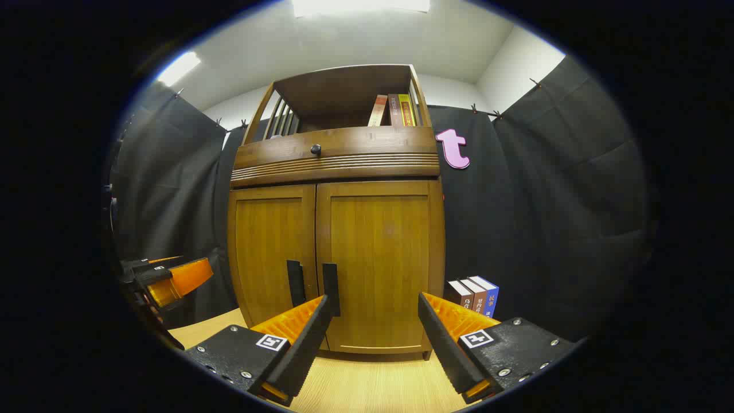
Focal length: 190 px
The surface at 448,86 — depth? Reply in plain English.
The surface at 448,86 sits about 109.8 centimetres away.

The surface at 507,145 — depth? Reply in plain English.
The surface at 507,145 sits about 82.3 centimetres away.

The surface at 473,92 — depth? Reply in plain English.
The surface at 473,92 sits about 110.1 centimetres away.

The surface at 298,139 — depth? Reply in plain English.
The surface at 298,139 sits about 42.6 centimetres away.

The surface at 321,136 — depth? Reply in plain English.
The surface at 321,136 sits about 41.9 centimetres away.

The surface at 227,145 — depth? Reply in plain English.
The surface at 227,145 sits about 104.7 centimetres away.

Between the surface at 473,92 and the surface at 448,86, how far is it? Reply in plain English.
About 26.5 centimetres.

